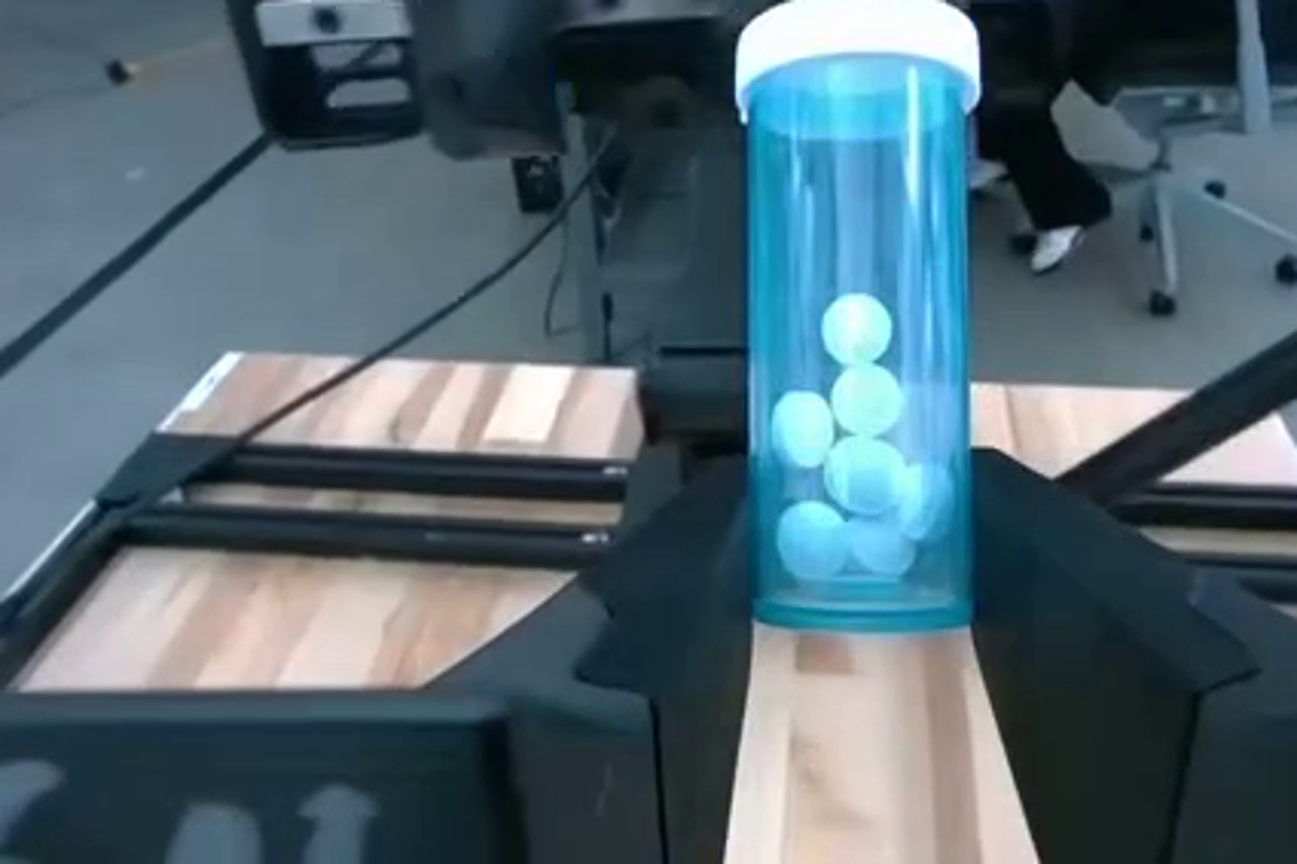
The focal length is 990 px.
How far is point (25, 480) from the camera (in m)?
1.869
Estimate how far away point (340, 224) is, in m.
2.708
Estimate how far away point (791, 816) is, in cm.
44.5
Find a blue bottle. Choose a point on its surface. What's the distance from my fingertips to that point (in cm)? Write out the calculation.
Where the fingertips would meet: pixel (851, 498), depth ≈ 11.0 cm
Blue bottle: pixel (856, 56), depth ≈ 10.2 cm
Ahead = object depth - fingertip depth = 10.2 - 11.0 = -0.8 cm
Right of the fingertips ≈ 0.0 cm
Down from the fingertips ≈ -4.7 cm
Distance = √(ahead² + right² + down²) = √((-0.8)² + 0.0² + (-4.7)²) = 4.8 cm
